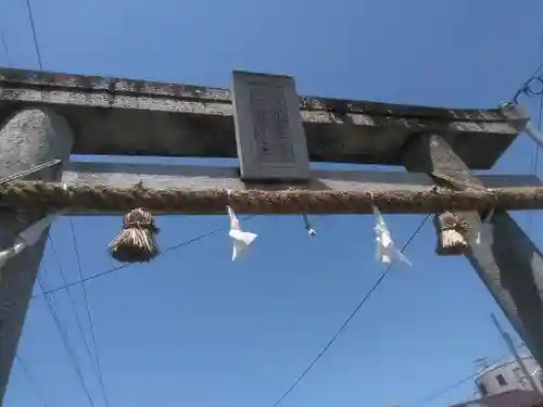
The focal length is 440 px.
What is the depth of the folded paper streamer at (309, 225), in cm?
329.7
